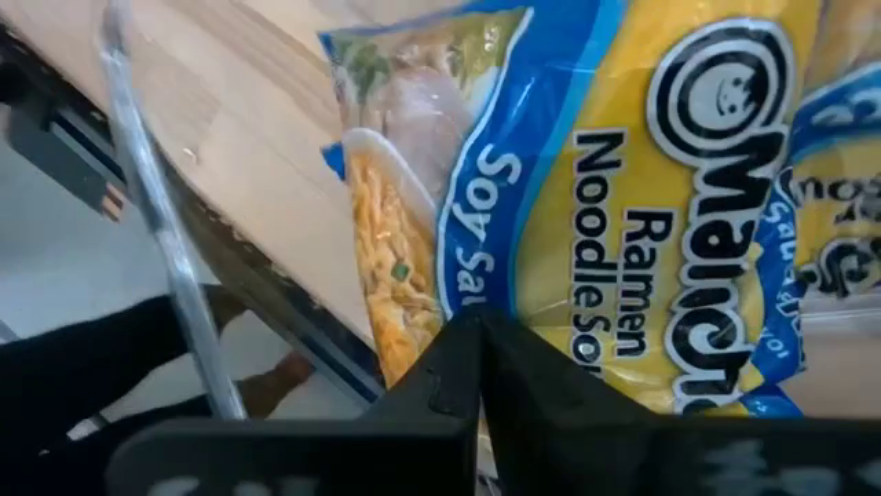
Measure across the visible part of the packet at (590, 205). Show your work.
Actual size: about 8.7 cm
Edges: (353, 205), (764, 205)
Size in the image = 764 - 353 = 411 px
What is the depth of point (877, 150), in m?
0.096
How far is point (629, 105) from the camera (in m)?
0.079
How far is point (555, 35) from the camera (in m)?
0.080
